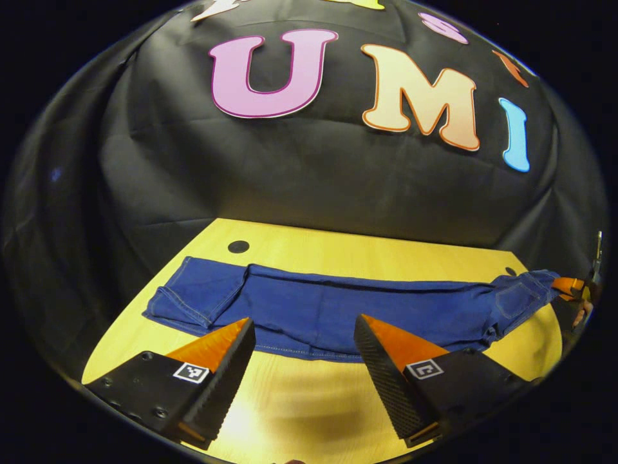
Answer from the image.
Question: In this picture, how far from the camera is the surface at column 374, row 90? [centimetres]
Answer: 32.7

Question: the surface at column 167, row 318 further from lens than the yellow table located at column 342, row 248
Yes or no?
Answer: No

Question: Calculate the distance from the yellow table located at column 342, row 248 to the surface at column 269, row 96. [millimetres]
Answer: 455

